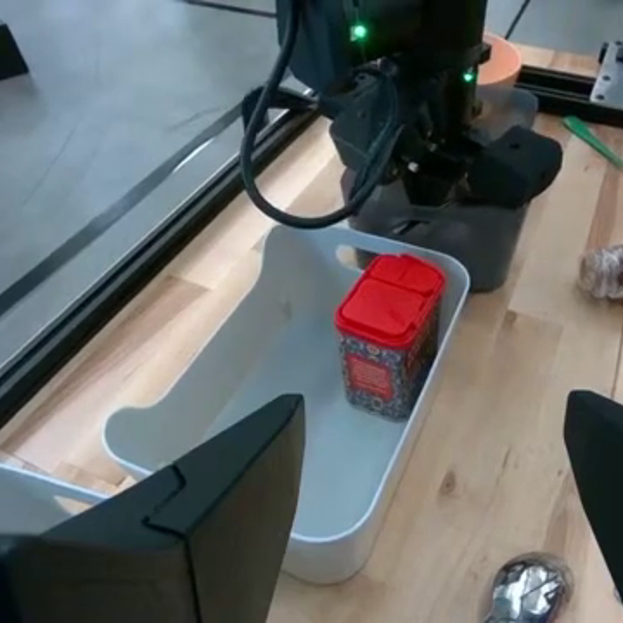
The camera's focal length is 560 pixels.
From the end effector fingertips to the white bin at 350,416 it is 10 in.
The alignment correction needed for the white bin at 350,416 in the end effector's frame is 1 in left and 5 in down.
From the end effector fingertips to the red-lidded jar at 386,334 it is 8 in.
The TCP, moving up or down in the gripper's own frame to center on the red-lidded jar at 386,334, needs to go 2 in down.
